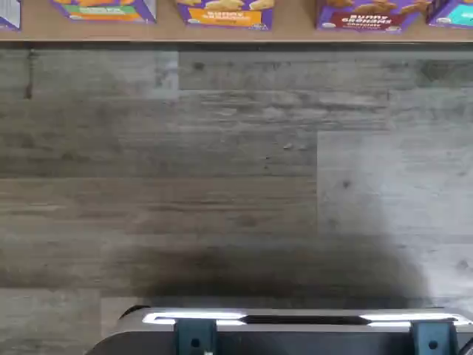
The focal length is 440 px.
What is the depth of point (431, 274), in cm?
78.9
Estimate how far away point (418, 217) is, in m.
0.789
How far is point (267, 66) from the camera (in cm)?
79.2
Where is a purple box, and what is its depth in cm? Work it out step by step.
Position in the image: (240, 14)
Edge pixels: (181, 15), (272, 15)
Span in the image = 272 - 181 = 91 px
Physical span ≈ 13.6 cm
Distance from the camera = focal length · physical span / span in the image = 440 · 13.6 / 91 = 65.8 cm
